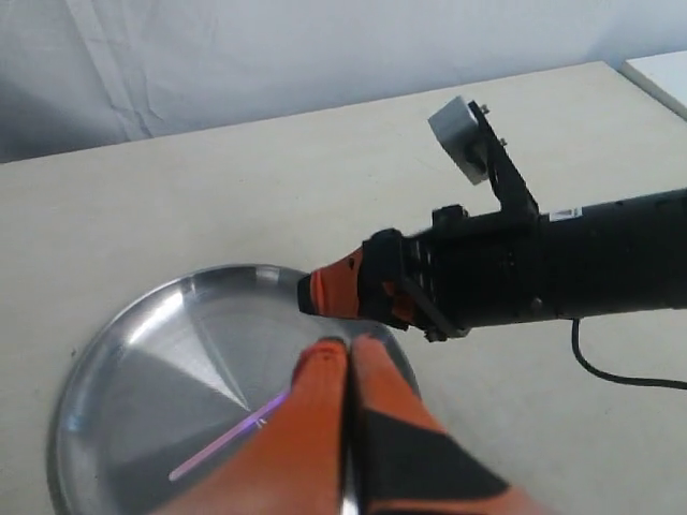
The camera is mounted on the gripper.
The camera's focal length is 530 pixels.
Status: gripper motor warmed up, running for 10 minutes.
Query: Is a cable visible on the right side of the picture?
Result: Yes, a black one.
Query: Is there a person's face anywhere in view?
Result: No, there isn't.
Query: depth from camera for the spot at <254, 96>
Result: ~0.688 m
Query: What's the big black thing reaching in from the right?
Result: A robot arm with a gripper.
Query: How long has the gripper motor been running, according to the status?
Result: 10 minutes.
